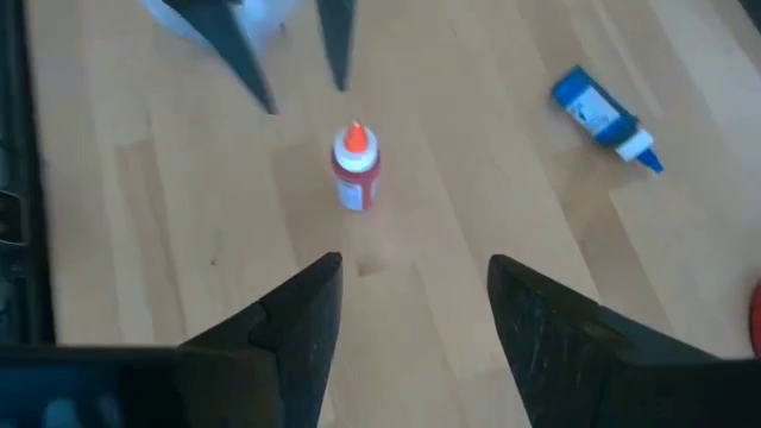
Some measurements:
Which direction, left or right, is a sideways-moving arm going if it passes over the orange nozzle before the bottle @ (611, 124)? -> right
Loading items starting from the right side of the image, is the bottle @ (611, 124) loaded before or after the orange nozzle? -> before
